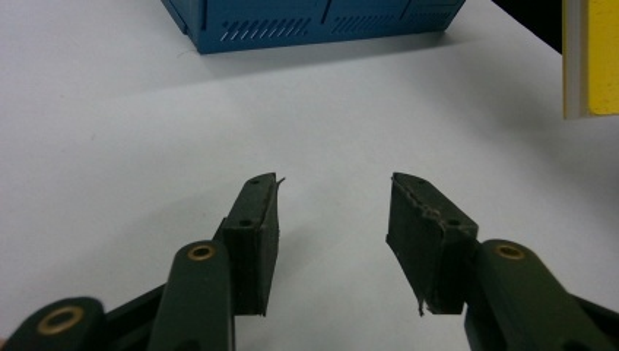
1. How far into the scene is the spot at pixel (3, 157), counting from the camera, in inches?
Depth: 4.7 inches.
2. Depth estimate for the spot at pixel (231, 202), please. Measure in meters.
Depth: 0.136 meters.
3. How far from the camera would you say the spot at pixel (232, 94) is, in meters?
About 0.174 meters from the camera.
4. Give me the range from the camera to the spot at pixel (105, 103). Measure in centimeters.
About 14.6 centimeters.
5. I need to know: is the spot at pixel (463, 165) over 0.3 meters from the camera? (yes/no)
no
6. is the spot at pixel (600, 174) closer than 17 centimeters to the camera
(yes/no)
no
